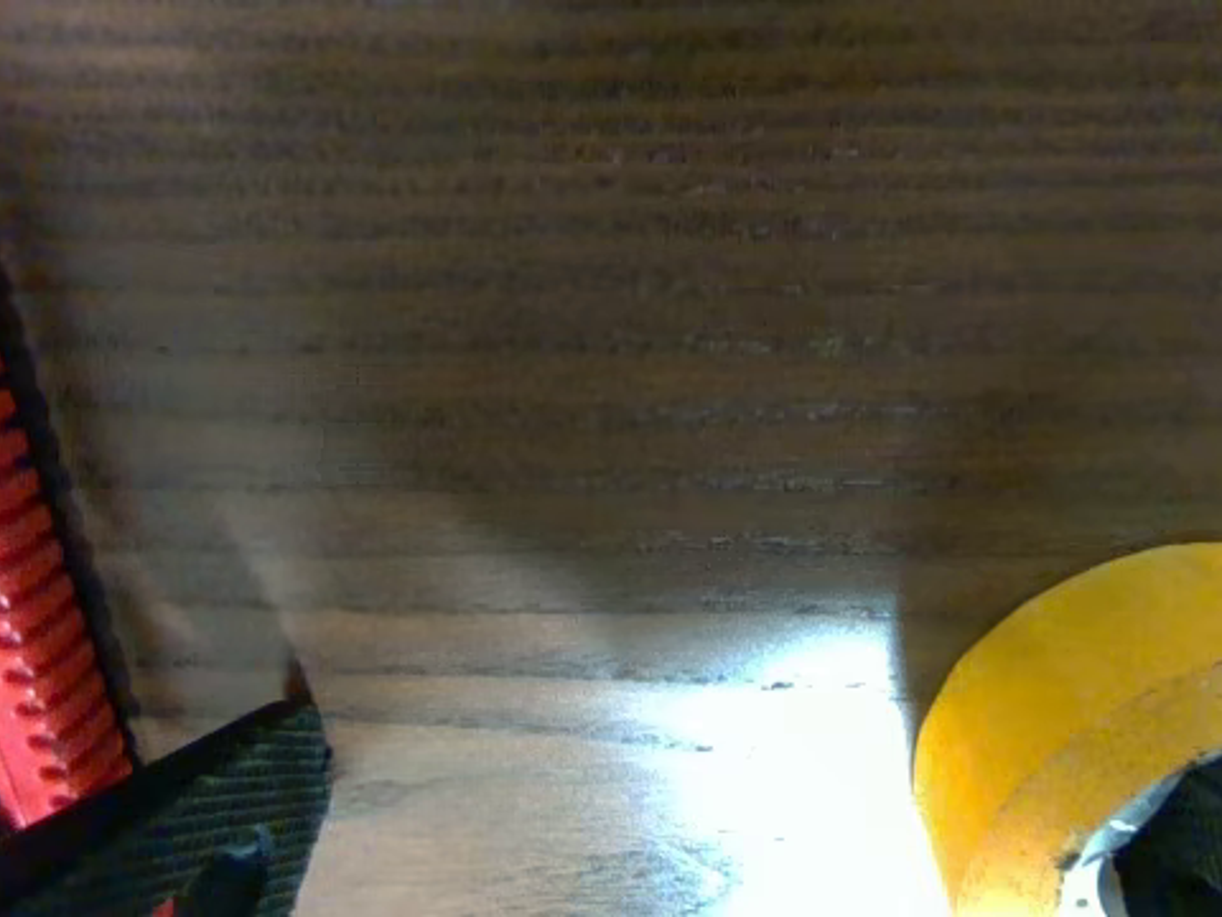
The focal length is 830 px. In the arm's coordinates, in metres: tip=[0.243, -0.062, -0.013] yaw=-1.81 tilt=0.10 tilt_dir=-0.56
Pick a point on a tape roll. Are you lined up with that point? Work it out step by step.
Tape roll: pixel (1202, 650)
Where the gripper would land: (702, 741)
Gap right in the picture ~ 0.044 m
Gap up in the picture ~ 0.024 m
Picture right, in the arm's axes = (cos(yaw), sin(yaw)) = (cos(-1.81), sin(-1.81)) = (-0.237, -0.972)
Picture up, in the arm's axes = (-sin(yaw), cos(yaw)) = (0.972, -0.237)
Move = gap right * picture right + gap up * picture up = 0.044 * (-0.237, -0.972) + 0.024 * (0.972, -0.237) = (0.013, -0.048) m
New position = tip + move = (0.243, -0.062) + (0.013, -0.048) = (0.256, -0.110) m
Length of the move = sqrt(0.013**2 + (-0.048)**2) = 0.050 m
Lined up (within 0.02 m)? 0.050 >= 0.02, so no
